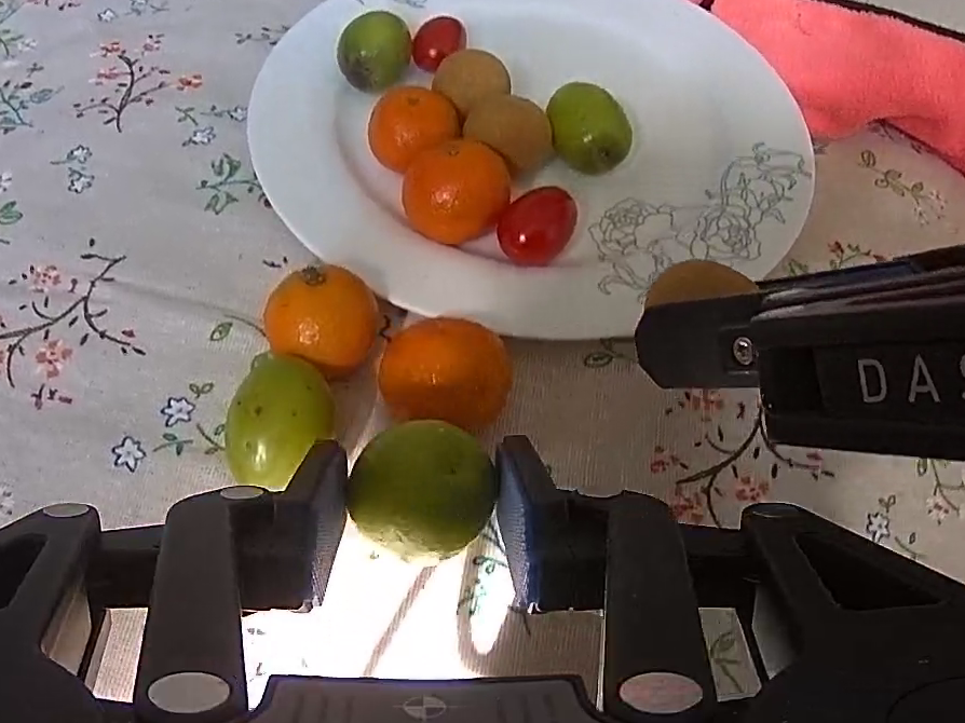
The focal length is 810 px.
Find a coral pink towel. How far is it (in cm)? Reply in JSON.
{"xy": [855, 66], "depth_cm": 30.0}
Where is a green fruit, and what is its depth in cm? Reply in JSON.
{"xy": [423, 490], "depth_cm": 13.9}
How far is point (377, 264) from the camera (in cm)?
23.9
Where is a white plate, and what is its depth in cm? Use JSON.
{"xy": [717, 178], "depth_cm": 27.5}
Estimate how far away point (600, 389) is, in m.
0.227
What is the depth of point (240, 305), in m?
0.238
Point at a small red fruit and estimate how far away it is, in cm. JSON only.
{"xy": [537, 222], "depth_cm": 24.0}
